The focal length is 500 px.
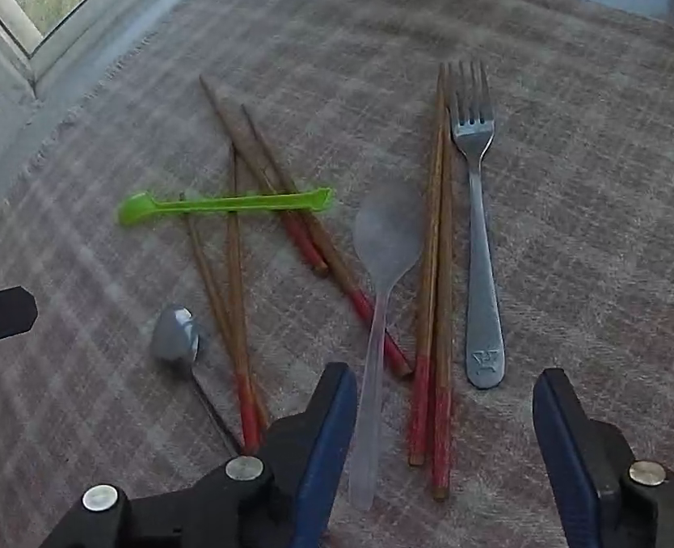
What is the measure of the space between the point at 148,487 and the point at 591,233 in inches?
10.35

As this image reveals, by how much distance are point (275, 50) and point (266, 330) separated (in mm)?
222

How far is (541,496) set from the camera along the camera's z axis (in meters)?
0.175

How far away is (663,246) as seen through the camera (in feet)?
0.639

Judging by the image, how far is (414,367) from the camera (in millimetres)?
216

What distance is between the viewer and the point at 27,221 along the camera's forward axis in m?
0.386

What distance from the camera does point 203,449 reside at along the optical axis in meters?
0.237

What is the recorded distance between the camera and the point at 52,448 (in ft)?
0.898

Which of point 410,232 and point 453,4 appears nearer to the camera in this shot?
point 410,232

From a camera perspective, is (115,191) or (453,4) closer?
(453,4)

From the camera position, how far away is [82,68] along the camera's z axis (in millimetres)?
486

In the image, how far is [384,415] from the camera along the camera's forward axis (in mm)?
213

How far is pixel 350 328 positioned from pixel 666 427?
15.0cm

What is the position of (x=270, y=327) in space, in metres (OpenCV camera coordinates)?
(-0.034, 0.027, 0.252)

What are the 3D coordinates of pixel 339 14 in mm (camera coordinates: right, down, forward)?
(-6, -199, 349)

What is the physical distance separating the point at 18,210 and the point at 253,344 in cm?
31.9

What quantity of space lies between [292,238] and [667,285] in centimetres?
18.9

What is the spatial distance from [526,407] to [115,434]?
0.731 ft

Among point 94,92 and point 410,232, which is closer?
point 410,232

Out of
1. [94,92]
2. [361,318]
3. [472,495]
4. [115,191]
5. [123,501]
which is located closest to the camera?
[123,501]

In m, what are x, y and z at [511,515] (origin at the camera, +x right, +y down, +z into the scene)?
(0.066, 0.099, 0.175)

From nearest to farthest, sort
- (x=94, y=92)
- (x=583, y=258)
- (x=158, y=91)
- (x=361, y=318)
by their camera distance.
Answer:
1. (x=583, y=258)
2. (x=361, y=318)
3. (x=158, y=91)
4. (x=94, y=92)

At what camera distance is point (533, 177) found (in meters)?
0.234
